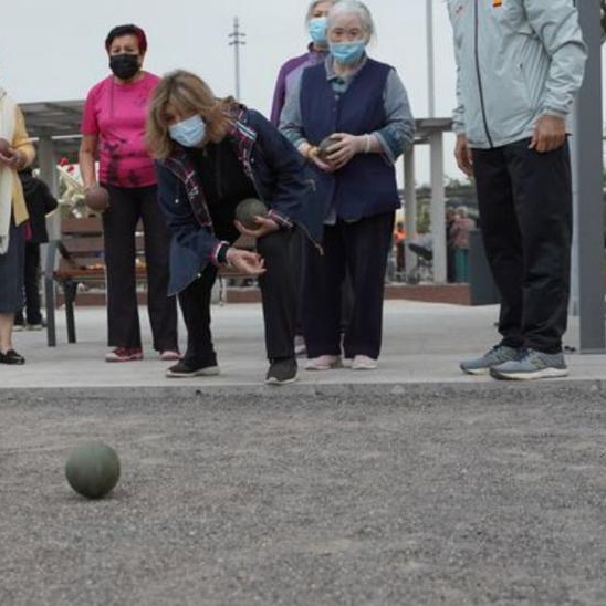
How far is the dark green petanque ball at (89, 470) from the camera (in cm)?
414.1
